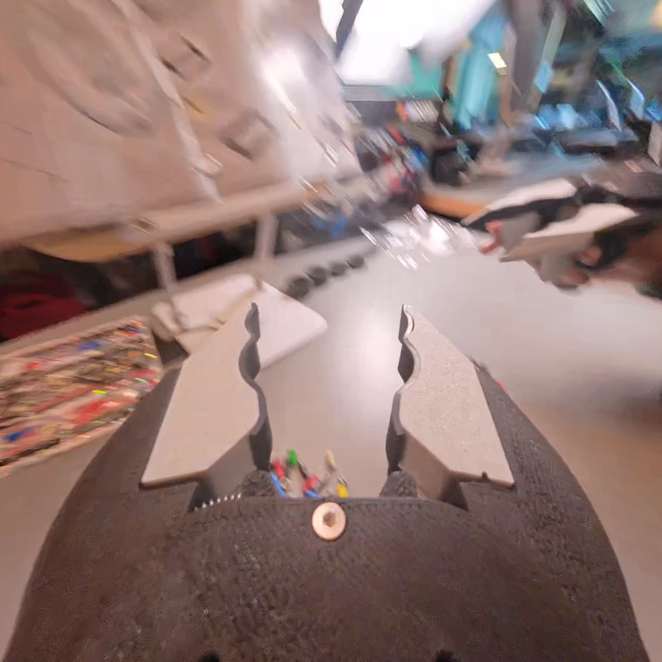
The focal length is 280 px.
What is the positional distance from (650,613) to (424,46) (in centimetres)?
83.1

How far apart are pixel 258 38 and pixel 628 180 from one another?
380 mm

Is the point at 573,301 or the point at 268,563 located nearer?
the point at 268,563

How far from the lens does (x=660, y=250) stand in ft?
0.794

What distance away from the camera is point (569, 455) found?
9.23 inches

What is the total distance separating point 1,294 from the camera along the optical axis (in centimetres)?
136.9

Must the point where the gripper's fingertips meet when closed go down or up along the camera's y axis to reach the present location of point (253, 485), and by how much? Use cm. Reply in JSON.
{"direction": "down", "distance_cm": 4.7}

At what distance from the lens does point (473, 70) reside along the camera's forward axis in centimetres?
374.5

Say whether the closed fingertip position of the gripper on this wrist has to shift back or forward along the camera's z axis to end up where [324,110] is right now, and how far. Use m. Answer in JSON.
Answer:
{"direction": "forward", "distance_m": 0.220}

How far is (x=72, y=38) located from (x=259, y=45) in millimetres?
179

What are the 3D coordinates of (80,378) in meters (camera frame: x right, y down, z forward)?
(-0.283, 0.053, 0.314)

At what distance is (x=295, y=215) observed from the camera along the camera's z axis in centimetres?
54.9

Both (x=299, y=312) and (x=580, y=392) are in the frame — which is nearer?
(x=580, y=392)

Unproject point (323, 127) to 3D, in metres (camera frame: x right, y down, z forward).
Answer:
(-0.010, -0.272, 0.372)

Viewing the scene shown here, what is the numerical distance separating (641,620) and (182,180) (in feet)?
1.407

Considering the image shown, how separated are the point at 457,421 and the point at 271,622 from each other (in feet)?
0.186

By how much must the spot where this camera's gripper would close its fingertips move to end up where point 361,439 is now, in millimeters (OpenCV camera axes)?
(28, 112, 96)

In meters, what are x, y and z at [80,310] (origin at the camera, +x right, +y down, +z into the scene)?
(-1.300, -0.108, 1.439)

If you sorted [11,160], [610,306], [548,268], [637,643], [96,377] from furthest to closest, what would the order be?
[610,306]
[96,377]
[548,268]
[11,160]
[637,643]

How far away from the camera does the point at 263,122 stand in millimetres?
291

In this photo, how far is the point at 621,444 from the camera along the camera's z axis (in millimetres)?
241

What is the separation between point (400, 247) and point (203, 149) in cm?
42.8

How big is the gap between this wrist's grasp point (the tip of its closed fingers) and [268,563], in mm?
120

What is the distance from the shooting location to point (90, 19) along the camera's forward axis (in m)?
0.187

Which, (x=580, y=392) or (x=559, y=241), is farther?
(x=580, y=392)

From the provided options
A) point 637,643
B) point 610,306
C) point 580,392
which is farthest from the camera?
point 610,306

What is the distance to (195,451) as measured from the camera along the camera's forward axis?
6.6cm
